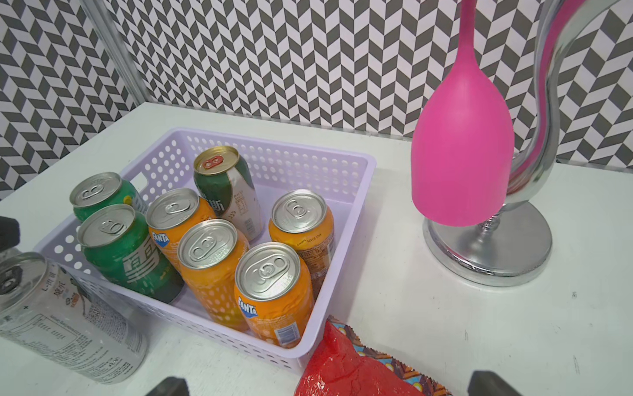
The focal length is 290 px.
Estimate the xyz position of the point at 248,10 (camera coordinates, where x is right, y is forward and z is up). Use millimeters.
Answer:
(-117, 511, 298)

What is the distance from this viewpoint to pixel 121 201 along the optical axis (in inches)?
12.70

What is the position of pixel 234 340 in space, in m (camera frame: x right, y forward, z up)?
(-0.073, 0.251, -0.119)

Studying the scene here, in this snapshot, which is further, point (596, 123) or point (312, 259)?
point (596, 123)

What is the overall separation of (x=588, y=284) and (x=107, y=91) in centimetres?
96.6

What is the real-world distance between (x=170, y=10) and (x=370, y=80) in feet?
1.322

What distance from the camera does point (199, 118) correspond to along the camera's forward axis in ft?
2.146

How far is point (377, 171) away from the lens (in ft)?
1.581

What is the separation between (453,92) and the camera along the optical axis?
0.698ft

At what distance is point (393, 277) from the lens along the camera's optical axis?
349 mm

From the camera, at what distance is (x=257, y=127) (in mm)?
611

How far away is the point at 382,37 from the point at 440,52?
8.9 centimetres

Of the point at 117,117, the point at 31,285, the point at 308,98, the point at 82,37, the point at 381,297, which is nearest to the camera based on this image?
the point at 31,285

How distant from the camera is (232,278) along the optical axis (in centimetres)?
25.5

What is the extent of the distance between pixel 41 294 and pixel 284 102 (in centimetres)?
48.4

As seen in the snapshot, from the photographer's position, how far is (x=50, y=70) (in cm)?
60.1

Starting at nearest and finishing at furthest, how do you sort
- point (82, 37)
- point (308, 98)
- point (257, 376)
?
point (257, 376) → point (308, 98) → point (82, 37)

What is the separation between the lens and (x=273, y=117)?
628mm

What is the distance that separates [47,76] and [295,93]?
0.525 m

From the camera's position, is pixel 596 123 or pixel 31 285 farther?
pixel 596 123

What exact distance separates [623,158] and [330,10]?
0.476 m

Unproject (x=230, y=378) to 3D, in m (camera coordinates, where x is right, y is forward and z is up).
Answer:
(-0.087, 0.281, -0.170)

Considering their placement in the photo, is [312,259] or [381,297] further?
[381,297]
